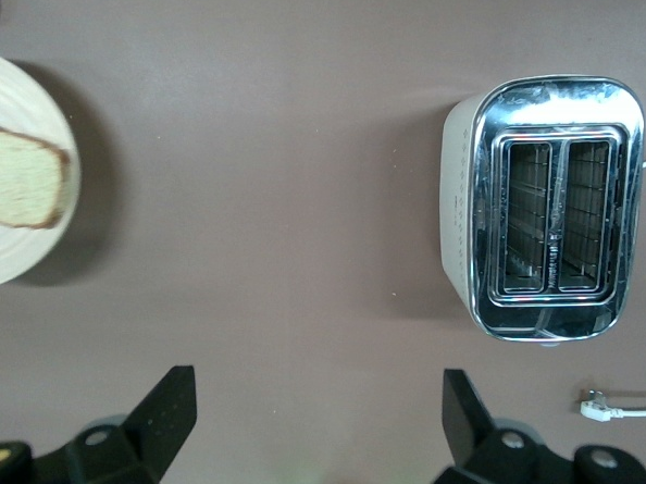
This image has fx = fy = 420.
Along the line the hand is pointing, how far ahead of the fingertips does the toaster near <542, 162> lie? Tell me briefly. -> Around 23.4 cm forward.
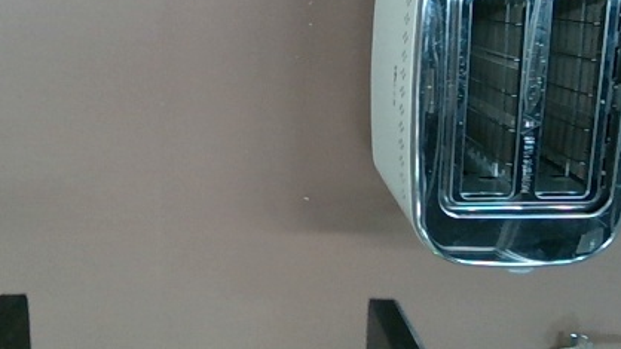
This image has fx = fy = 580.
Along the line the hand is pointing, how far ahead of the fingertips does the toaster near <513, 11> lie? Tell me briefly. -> Around 23.4 cm forward.
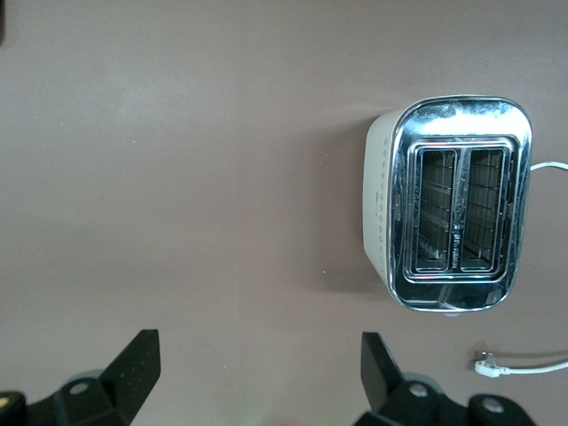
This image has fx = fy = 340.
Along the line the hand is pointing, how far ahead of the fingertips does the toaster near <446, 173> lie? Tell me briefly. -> Around 23.8 cm forward.
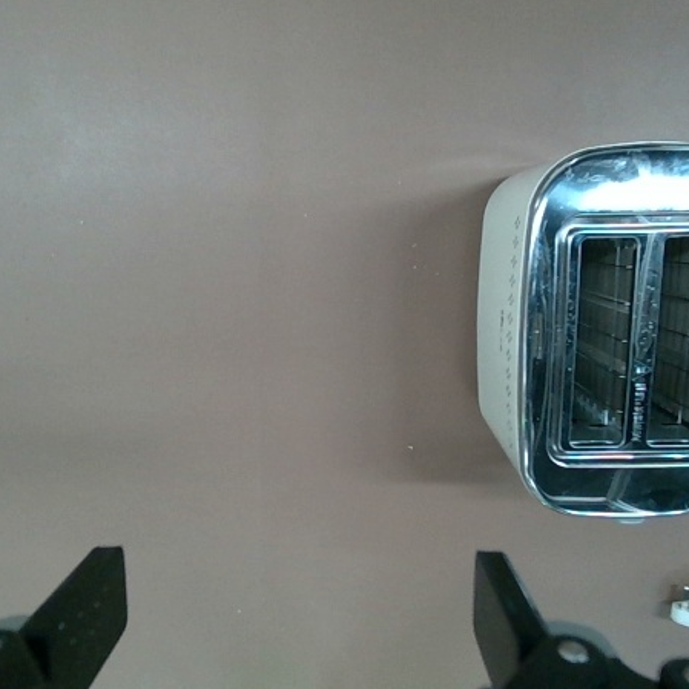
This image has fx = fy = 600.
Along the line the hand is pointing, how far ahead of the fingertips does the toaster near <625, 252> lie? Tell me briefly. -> Around 23.3 cm forward.
